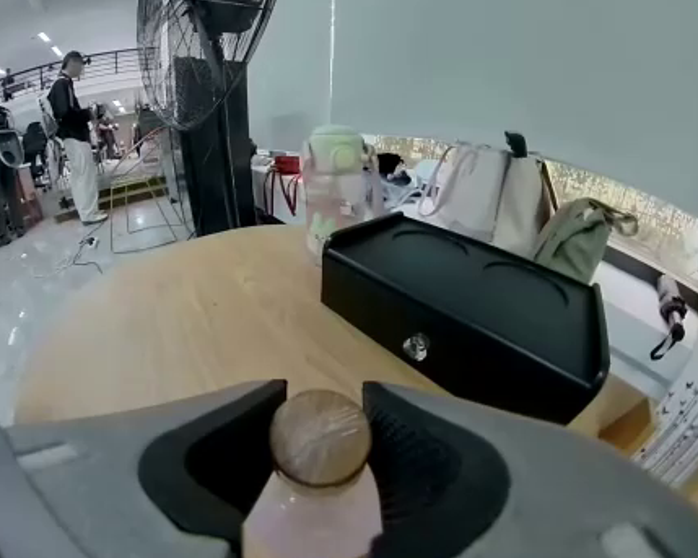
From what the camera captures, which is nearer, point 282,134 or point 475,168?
point 475,168

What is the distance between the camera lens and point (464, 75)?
2.047 feet

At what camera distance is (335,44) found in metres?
0.869

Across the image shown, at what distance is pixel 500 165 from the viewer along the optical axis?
1.612ft

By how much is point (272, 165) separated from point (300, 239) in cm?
115.7

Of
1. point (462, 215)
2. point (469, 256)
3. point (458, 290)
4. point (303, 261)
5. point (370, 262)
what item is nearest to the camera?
point (458, 290)

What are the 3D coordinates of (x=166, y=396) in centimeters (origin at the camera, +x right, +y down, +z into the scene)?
(-14.1, 9.6, 15.6)

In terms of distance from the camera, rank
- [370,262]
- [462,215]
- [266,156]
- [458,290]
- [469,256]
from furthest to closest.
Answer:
[266,156], [462,215], [469,256], [370,262], [458,290]

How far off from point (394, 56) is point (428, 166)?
0.463 metres

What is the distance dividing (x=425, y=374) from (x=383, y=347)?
0.045 metres

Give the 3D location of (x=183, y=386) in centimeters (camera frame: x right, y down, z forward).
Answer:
(-13.2, 9.0, 16.6)

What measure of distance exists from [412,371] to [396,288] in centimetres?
7.4

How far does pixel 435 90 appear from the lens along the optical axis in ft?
2.335

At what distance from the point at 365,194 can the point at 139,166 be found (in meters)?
3.100

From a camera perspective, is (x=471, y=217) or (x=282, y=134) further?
(x=282, y=134)

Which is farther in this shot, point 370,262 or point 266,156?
point 266,156

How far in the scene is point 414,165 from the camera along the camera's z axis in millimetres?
993

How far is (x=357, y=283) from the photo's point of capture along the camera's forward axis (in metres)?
0.215

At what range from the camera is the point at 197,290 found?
0.273 meters

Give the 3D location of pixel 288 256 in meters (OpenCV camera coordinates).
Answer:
(-0.089, -0.034, 0.356)

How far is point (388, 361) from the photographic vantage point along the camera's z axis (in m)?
0.209

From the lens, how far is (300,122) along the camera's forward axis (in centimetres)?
126.7

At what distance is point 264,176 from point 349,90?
0.757 m
